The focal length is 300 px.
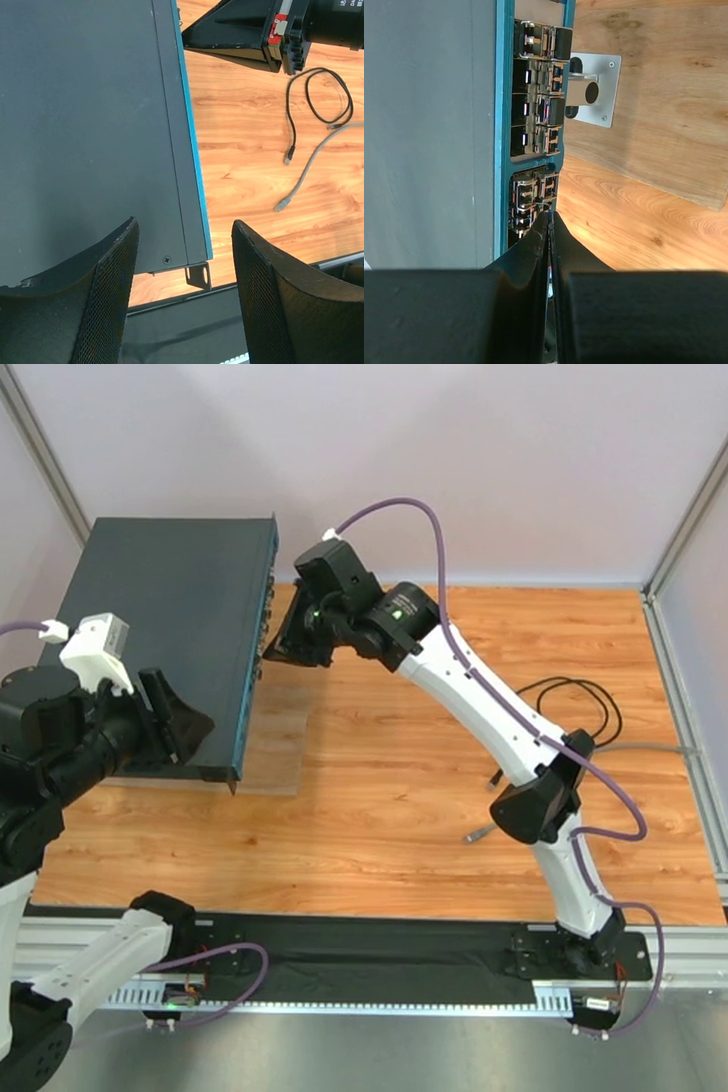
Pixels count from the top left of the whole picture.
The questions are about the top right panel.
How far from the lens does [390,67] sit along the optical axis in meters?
0.190

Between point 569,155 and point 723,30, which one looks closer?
point 723,30

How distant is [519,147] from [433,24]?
0.074 metres

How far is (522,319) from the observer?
0.171 feet

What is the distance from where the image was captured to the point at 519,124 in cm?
13.5

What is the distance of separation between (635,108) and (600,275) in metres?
0.401

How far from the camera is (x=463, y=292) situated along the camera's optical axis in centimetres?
3.3

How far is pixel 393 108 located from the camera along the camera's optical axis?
0.201 metres

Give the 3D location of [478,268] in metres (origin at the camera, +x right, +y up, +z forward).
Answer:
(-0.039, -0.050, 0.170)

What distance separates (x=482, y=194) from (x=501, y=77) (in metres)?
0.057

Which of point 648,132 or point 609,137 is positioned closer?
point 648,132

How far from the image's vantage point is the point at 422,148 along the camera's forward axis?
0.183 metres

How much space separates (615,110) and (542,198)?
0.313 meters

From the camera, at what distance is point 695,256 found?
1.313ft

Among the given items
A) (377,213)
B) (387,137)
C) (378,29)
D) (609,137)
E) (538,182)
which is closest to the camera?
(538,182)

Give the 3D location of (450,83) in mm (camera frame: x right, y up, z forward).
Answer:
(-46, 48, 144)

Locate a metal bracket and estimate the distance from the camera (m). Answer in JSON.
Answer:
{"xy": [595, 89], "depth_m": 0.384}

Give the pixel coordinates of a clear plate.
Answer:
[669, 98]

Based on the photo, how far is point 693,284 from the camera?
0.033m
